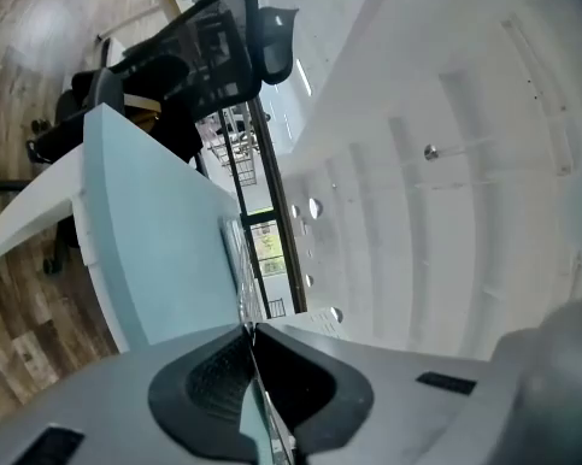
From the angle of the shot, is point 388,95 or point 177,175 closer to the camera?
point 177,175

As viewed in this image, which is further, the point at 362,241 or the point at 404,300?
the point at 362,241

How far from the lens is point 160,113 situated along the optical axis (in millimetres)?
388

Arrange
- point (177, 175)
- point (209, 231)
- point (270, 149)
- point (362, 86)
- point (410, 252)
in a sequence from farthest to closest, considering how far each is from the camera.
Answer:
point (410, 252) > point (362, 86) > point (270, 149) > point (209, 231) > point (177, 175)

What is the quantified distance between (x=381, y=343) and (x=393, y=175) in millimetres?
4307

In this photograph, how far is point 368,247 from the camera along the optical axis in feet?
15.426

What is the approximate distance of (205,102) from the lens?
60.9 centimetres

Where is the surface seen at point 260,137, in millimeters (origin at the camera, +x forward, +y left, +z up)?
(935, 151, 524)

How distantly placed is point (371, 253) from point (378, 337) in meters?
2.419

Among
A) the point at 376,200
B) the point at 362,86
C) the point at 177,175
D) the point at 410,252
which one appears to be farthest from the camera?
the point at 376,200

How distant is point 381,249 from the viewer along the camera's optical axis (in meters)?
4.279

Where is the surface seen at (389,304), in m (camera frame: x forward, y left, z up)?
(4.202, -2.464, -1.718)

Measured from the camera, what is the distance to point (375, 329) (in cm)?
474.5

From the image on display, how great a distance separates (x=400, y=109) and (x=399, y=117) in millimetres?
162

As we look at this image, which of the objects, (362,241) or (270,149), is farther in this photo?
(362,241)

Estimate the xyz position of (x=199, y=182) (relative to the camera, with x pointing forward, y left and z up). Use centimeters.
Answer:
(34.2, 18.8, 10.7)

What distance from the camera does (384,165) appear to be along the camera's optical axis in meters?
3.622

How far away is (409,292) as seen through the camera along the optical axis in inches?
142.53

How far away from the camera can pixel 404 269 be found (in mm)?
3696

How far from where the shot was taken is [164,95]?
0.439 meters

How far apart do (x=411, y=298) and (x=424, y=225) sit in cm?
156.7

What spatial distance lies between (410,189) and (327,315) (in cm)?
352.4

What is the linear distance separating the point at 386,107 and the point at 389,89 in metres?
0.459
